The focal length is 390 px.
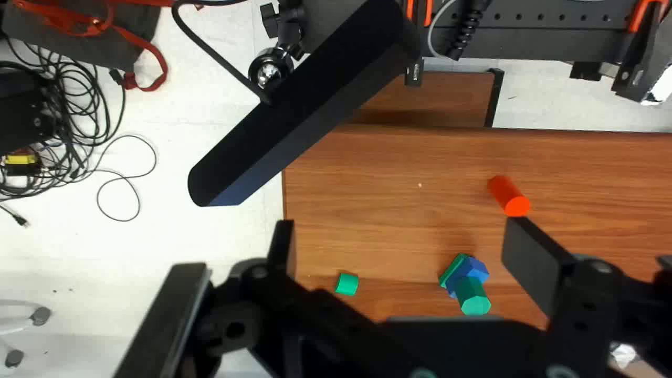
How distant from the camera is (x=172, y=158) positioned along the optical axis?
928mm

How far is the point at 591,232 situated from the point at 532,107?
1.595 ft

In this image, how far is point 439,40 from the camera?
486 millimetres

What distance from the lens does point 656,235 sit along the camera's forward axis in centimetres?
54.9

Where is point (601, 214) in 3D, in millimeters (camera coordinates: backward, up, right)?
(-537, -34, 369)

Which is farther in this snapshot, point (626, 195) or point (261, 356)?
point (626, 195)

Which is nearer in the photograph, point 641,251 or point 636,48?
point 636,48

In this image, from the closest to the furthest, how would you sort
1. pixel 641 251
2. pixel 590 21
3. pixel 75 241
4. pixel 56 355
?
pixel 590 21 < pixel 641 251 < pixel 75 241 < pixel 56 355

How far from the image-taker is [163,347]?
3.31 inches

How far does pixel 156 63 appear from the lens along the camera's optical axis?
32.90 inches

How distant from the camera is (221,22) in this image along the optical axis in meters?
0.851

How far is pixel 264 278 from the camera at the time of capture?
111 mm

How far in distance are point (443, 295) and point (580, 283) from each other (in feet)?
1.782

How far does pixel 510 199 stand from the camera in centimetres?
49.1

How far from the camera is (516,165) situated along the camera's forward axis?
0.507 metres

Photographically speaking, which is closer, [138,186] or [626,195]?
[626,195]

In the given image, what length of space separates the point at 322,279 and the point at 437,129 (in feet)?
0.945

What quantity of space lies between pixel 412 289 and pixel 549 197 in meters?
0.242

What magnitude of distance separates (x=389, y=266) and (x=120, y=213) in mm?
765

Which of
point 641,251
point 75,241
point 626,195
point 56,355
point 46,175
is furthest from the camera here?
point 56,355

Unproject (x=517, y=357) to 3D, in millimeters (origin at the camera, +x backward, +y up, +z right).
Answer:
(-84, -36, 39)

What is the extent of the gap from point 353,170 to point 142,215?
2.360 ft

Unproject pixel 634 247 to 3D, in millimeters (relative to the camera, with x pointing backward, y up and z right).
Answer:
(-560, -83, 433)
